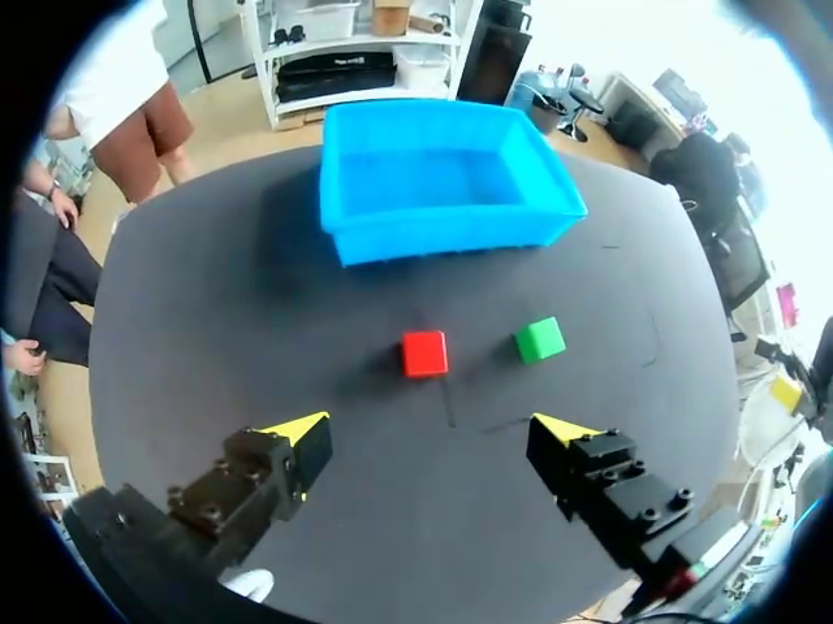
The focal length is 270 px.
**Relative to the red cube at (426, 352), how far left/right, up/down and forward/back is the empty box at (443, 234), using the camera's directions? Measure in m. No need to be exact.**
Right 0.01 m, up 0.09 m, forward 0.02 m

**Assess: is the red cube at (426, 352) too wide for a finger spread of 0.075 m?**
No

